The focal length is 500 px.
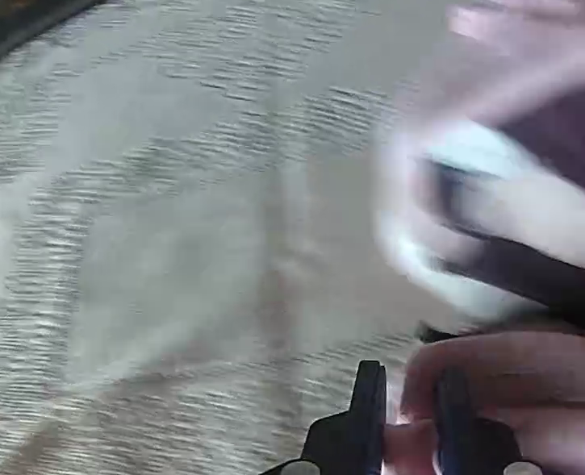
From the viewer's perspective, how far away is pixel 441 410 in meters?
0.097

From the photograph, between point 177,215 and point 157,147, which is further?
point 157,147

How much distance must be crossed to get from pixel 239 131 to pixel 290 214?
0.203ft

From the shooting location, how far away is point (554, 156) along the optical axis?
8.5cm

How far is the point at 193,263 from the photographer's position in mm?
193

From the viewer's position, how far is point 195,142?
0.238 metres

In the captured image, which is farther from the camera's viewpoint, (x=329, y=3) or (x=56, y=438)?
(x=329, y=3)

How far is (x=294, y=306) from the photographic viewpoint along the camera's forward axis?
17.0 centimetres

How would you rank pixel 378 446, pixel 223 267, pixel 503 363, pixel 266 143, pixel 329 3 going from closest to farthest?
pixel 378 446
pixel 503 363
pixel 223 267
pixel 266 143
pixel 329 3

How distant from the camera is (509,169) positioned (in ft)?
0.313

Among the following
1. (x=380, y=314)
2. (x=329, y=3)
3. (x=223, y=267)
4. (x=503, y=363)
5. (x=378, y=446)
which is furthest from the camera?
(x=329, y=3)

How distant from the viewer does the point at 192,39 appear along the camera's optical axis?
0.307 metres

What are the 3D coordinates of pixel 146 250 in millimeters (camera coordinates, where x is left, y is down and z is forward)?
(62, 5, 205)

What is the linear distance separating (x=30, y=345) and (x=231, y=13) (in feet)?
0.791

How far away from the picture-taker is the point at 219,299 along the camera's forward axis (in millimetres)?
180

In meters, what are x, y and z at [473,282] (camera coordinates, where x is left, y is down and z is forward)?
(-0.048, 0.012, 0.128)

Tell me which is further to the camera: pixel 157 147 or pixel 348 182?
pixel 157 147

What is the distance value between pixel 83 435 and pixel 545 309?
162mm

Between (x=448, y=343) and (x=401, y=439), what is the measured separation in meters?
0.030

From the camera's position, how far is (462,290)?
0.132 metres

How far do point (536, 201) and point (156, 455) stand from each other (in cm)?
13.8

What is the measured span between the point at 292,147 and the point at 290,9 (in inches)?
5.30

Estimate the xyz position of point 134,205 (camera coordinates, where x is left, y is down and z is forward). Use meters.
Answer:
(0.074, -0.015, 0.224)
